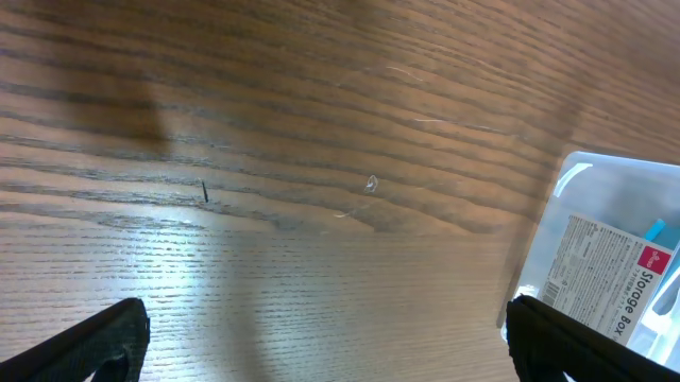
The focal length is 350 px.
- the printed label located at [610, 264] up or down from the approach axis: down
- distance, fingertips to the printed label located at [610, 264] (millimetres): 199
